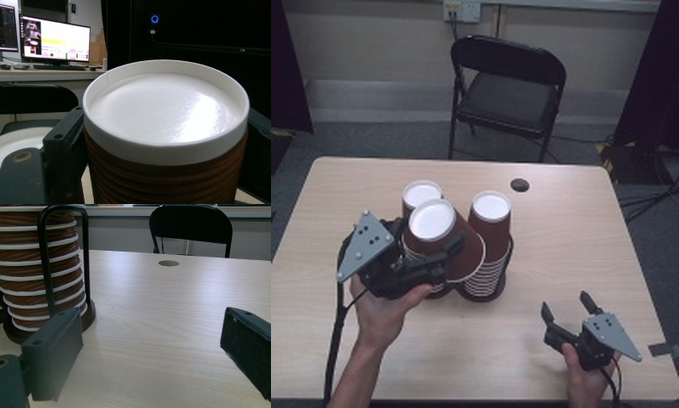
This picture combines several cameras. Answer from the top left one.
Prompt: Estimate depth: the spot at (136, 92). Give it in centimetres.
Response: 9

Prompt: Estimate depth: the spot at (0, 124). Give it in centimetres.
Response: 136

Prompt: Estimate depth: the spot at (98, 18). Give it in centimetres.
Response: 433

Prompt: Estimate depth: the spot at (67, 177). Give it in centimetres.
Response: 7

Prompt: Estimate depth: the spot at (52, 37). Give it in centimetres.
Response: 173

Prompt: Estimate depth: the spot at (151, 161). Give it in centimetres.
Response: 6

